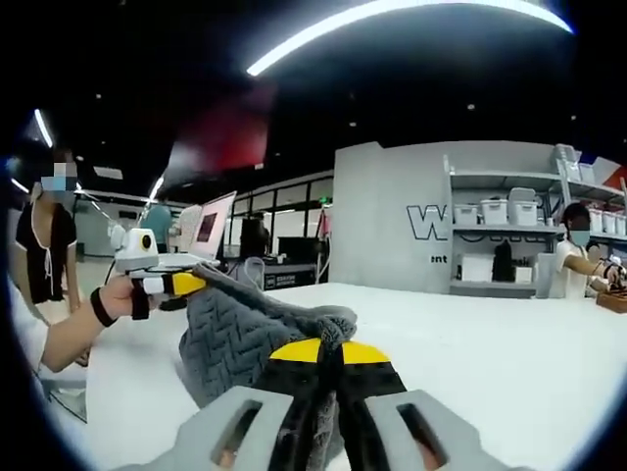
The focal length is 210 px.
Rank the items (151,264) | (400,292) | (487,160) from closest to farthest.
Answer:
1. (151,264)
2. (400,292)
3. (487,160)

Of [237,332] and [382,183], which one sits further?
[382,183]

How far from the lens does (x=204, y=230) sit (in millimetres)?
713

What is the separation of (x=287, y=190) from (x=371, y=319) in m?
4.359

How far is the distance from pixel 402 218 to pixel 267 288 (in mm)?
2059

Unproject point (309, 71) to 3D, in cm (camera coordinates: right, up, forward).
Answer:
(-17.5, 193.5, 170.0)

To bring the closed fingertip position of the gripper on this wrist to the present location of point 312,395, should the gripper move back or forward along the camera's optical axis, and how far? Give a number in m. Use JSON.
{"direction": "back", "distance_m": 0.067}

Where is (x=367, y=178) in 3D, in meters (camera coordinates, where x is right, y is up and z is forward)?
(0.642, 0.995, 2.929)

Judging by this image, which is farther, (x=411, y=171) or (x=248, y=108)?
(x=411, y=171)

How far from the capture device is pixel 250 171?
0.585 metres

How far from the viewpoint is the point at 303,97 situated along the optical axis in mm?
2169

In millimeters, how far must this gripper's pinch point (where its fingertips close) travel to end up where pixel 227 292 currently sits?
140

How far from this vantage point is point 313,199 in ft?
13.558

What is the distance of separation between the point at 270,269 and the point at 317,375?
2.355 m

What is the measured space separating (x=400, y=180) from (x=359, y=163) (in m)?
0.683

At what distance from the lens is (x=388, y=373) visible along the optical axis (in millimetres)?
72

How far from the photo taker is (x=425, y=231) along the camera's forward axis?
2657 mm

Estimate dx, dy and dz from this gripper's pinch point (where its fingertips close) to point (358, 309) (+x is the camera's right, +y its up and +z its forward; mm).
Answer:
(99, -158, 530)

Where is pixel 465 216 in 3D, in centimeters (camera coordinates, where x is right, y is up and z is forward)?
(157.2, 31.9, 190.9)

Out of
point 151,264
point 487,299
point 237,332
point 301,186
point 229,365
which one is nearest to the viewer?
point 229,365

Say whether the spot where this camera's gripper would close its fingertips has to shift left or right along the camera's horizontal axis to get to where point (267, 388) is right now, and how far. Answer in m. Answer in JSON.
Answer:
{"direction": "left", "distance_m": 0.032}

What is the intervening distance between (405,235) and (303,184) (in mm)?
2485

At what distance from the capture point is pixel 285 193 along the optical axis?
15.008 feet

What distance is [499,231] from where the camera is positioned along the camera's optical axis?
64.14 inches

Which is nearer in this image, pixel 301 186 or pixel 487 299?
pixel 487 299

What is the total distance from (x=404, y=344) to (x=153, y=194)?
623.3 cm

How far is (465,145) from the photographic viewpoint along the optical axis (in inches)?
87.53
